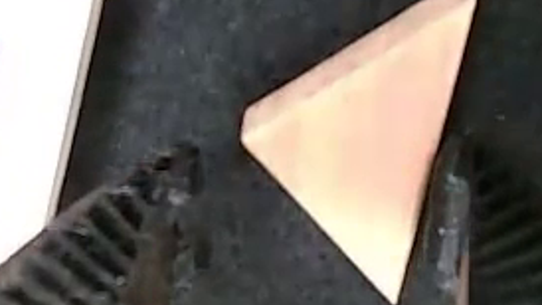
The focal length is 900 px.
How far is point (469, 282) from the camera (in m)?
0.100
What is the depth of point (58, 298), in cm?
9.8
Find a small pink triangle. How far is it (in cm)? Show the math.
Location: (368, 127)
Endpoints: (269, 95), (437, 140)
Apparent size = sqrt((437 - 269)**2 + (140 - 95)**2) = 174 px
Physical size ~ 2.3 cm
Distance = focal length * physical size / apparent size = 900 * 2.3 / 174 = 11.9 cm
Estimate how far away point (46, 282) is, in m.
0.100
